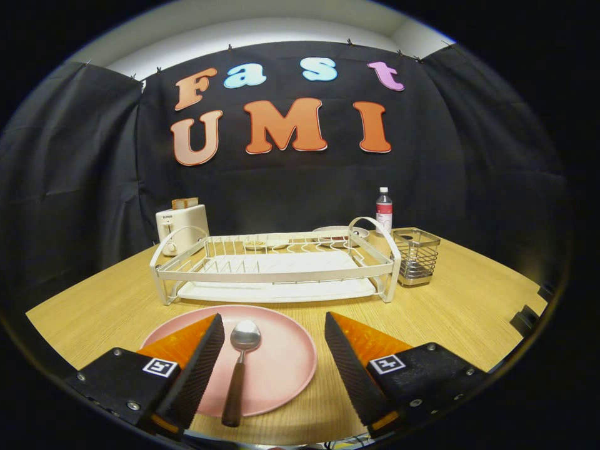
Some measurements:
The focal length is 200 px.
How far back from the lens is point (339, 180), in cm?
83.7 centimetres

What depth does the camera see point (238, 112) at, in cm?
75.6 centimetres

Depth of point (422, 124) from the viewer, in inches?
30.6 inches

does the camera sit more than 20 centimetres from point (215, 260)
yes

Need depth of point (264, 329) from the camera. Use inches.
9.1 inches

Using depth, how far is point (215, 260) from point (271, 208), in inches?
16.9 inches

